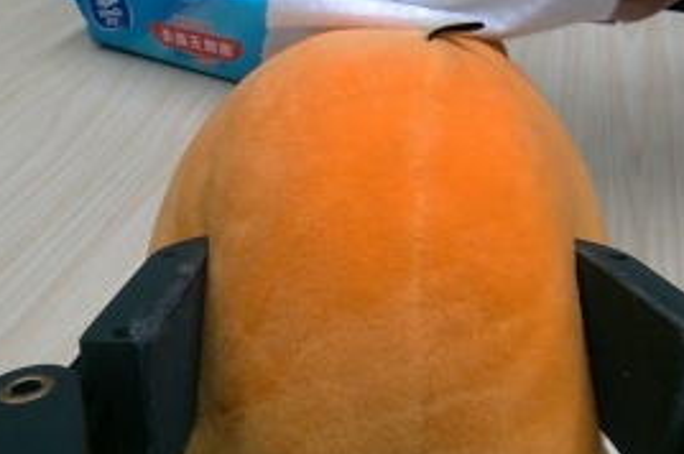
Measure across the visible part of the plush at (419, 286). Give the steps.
Real size ≈ 5.6 cm
Edges: (208, 289), (575, 285)
Apparent size = √((575 - 208)² + (289 - 285)²) = 367 px
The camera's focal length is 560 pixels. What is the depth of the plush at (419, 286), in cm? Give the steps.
Depth = focal length × real size / apparent size = 560 × 5.6 / 367 = 8.5 cm
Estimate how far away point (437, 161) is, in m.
0.081
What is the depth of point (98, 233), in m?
0.236
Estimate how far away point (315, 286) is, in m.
0.076
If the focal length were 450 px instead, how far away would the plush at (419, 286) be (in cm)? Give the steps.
Depth = focal length × real size / apparent size = 450 × 5.6 / 367 = 6.9 cm
